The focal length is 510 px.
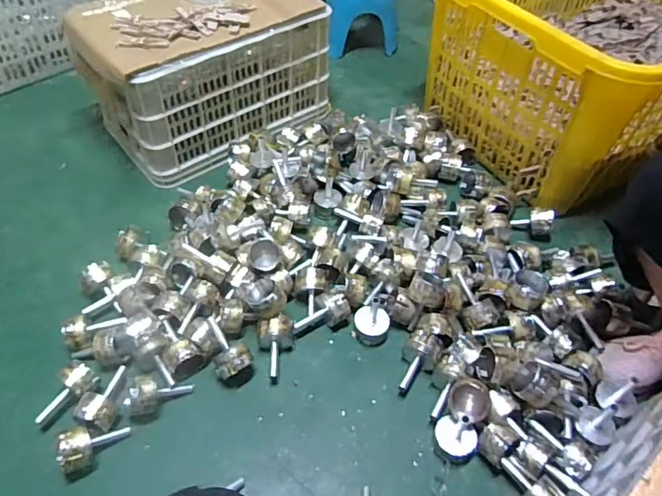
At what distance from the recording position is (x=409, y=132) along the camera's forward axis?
1.317m

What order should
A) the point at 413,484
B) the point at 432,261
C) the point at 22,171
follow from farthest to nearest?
the point at 22,171, the point at 432,261, the point at 413,484

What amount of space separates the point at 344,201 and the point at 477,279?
338 mm

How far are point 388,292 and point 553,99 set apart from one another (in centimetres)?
52.3

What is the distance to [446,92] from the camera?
4.418 ft

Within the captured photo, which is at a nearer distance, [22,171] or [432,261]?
[432,261]

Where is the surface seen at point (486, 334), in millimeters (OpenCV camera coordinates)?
(283, 158, 947)

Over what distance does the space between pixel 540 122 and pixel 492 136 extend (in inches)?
6.74

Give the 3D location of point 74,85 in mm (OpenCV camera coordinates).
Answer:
(-773, -491, 1493)

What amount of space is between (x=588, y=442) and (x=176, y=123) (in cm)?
101.4

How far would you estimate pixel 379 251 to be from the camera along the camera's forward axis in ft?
3.586

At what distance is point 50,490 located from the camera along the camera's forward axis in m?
0.781

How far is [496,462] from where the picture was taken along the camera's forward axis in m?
0.797

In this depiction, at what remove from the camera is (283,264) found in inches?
40.48

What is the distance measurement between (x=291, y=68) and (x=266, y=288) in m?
0.623

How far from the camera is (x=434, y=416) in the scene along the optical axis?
2.829ft

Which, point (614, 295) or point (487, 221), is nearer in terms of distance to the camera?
point (614, 295)

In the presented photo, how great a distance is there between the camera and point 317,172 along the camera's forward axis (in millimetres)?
1197

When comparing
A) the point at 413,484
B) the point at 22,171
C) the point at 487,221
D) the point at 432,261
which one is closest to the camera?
the point at 413,484

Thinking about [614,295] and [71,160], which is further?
[71,160]

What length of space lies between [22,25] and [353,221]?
1.122 m

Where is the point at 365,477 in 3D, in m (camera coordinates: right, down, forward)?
(0.054, 0.363, 0.817)

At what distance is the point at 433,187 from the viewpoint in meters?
1.186
